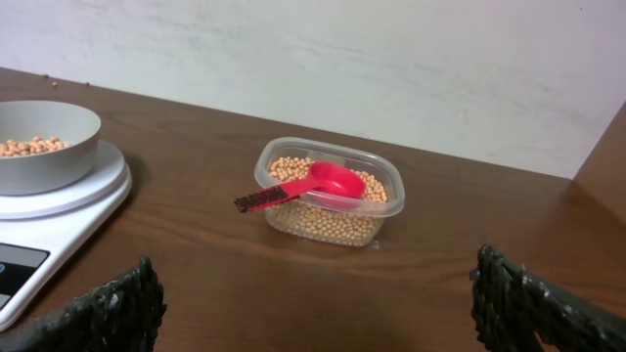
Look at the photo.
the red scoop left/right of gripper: right
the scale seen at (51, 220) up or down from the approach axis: down
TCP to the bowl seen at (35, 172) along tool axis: 162mm
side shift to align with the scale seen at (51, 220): 227mm to the left
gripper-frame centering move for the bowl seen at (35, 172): 226mm to the left and 35mm down
